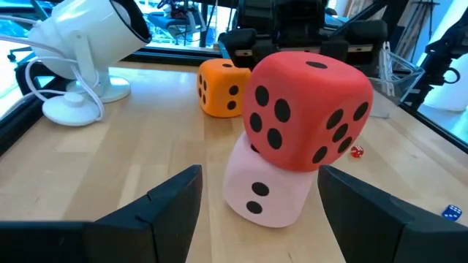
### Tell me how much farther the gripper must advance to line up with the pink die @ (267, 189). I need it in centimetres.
8.5

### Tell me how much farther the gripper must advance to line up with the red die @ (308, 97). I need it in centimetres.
4.7

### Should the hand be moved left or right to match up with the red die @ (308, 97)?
right

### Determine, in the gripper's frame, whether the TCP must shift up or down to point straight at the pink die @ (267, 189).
down

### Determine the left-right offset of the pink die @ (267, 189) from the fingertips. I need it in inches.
0.7 right

